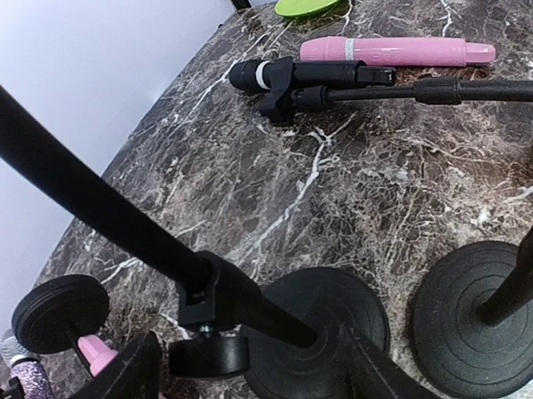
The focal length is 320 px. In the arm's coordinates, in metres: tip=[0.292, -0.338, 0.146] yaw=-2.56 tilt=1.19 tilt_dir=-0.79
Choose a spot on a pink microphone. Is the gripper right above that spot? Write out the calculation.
Pink microphone: pixel (405, 50)
Where the gripper would land: (248, 346)
Offset right in the image ≈ 0.151 m
Offset up in the image ≈ 0.281 m
Image right, in the arm's axes = (cos(yaw), sin(yaw)) = (cos(-2.56), sin(-2.56)) = (-0.836, -0.549)
Image up, in the arm's axes = (-sin(yaw), cos(yaw)) = (0.549, -0.836)
Move = offset right · image right + offset up · image up = 0.151 · (-0.836, -0.549) + 0.281 · (0.549, -0.836) = (0.028, -0.318) m
Goal = tip + move = (0.292, -0.338) + (0.028, -0.318) = (0.320, -0.656) m
Length of the move = √(0.028² + (-0.318)²) = 0.319 m
Lined up (within 0.02 m)? 0.319 ≥ 0.02, so no
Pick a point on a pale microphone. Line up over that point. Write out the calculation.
Pale microphone: pixel (23, 362)
Where the gripper would land: (248, 346)
Offset right in the image ≈ -0.291 m
Offset up in the image ≈ -0.006 m
Image right, in the arm's axes = (cos(yaw), sin(yaw)) = (cos(-2.56), sin(-2.56)) = (-0.836, -0.549)
Image up, in the arm's axes = (-sin(yaw), cos(yaw)) = (0.549, -0.836)
Move = offset right · image right + offset up · image up = -0.291 · (-0.836, -0.549) + (-0.006) · (0.549, -0.836) = (0.240, 0.165) m
Goal = tip + move = (0.292, -0.338) + (0.240, 0.165) = (0.532, -0.173) m
Length of the move = √(0.240² + 0.165²) = 0.291 m
Lined up before the move (within 0.02 m)? 0.291 ≥ 0.02, so no
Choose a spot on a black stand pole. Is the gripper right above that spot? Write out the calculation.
Black stand pole: pixel (475, 327)
Where the gripper would land: (248, 346)
Offset right in the image ≈ 0.097 m
Offset up in the image ≈ 0.004 m
Image right, in the arm's axes = (cos(yaw), sin(yaw)) = (cos(-2.56), sin(-2.56)) = (-0.836, -0.549)
Image up, in the arm's axes = (-sin(yaw), cos(yaw)) = (0.549, -0.836)
Move = offset right · image right + offset up · image up = 0.097 · (-0.836, -0.549) + 0.004 · (0.549, -0.836) = (-0.079, -0.057) m
Goal = tip + move = (0.292, -0.338) + (-0.079, -0.057) = (0.213, -0.395) m
Length of the move = √((-0.079)² + (-0.057)²) = 0.097 m
Lined up (within 0.02 m)? 0.097 ≥ 0.02, so no
